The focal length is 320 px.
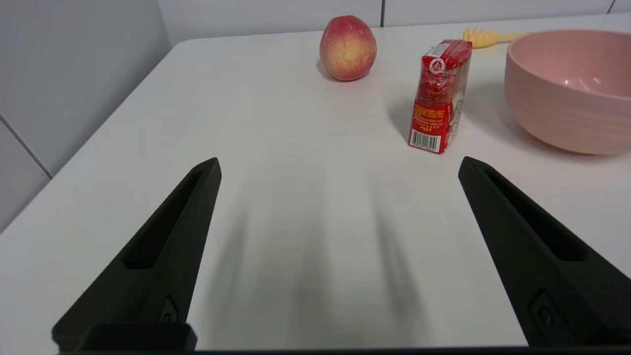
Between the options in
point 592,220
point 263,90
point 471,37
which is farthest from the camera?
point 471,37

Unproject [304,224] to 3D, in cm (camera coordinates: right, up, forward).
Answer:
(-1.2, -3.2, 23.8)

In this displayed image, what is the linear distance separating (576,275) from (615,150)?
252mm

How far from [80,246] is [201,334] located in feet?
0.419

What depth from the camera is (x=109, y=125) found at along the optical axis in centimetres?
36.2

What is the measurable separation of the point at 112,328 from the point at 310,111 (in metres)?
0.324

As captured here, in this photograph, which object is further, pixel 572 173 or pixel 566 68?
pixel 566 68

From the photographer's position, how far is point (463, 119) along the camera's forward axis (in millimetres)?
334

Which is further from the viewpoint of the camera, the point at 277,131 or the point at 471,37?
the point at 471,37

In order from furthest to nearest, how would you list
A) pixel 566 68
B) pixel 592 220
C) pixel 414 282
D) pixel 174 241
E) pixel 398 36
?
pixel 398 36 > pixel 566 68 > pixel 592 220 > pixel 414 282 > pixel 174 241

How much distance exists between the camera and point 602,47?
0.303 metres

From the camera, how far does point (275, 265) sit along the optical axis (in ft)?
0.697

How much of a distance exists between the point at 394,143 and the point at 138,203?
234 millimetres

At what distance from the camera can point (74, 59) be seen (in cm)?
34.5

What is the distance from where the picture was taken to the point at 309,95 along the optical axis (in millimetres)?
392

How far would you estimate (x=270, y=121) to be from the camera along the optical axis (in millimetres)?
350

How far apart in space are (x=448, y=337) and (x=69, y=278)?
243 mm

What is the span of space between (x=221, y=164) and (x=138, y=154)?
92mm

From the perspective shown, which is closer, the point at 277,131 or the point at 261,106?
the point at 277,131

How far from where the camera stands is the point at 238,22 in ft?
1.879

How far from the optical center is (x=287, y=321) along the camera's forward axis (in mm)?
184

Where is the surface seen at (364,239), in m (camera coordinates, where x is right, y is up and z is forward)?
(0.031, -0.041, 0.224)

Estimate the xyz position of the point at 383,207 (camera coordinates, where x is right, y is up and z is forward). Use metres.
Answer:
(0.049, -0.020, 0.246)
